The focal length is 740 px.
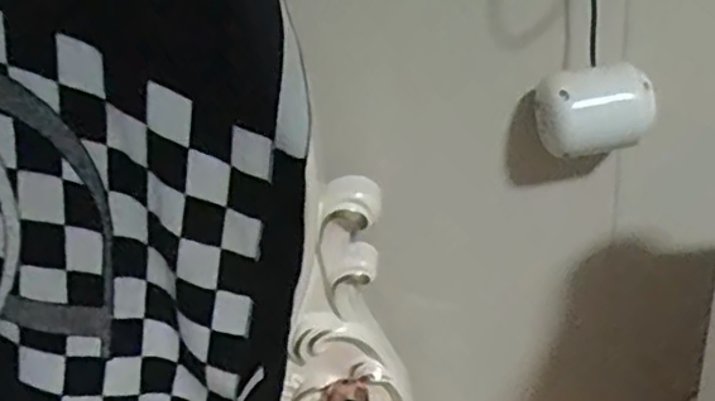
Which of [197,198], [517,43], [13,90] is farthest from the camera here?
[517,43]

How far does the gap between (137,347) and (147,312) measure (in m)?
0.031

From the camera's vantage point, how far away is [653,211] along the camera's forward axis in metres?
0.726

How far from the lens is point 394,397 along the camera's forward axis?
0.717 metres

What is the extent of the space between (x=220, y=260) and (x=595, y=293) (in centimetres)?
38.8

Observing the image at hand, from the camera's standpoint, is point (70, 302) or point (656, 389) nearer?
point (70, 302)

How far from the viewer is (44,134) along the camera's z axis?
522 mm

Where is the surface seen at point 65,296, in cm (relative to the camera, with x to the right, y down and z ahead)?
(-22.3, 7.4, 56.6)

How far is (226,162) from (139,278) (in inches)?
4.97

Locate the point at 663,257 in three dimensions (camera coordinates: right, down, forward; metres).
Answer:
(0.300, 0.056, 0.729)

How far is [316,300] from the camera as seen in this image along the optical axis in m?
0.665

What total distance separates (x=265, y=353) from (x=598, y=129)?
335mm

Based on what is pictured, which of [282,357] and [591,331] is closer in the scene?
[282,357]

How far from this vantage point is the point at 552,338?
0.777 metres

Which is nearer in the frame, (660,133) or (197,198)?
(197,198)

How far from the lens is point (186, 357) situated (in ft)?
2.126

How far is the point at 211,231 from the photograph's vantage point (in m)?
0.580

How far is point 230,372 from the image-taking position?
633 millimetres

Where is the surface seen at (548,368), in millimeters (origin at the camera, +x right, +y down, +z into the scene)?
(203, 179, 788)

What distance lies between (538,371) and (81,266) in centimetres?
47.9

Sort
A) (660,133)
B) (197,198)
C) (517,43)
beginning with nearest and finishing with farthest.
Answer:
1. (197,198)
2. (517,43)
3. (660,133)

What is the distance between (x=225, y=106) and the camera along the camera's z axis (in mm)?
546

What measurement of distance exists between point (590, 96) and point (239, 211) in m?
0.288
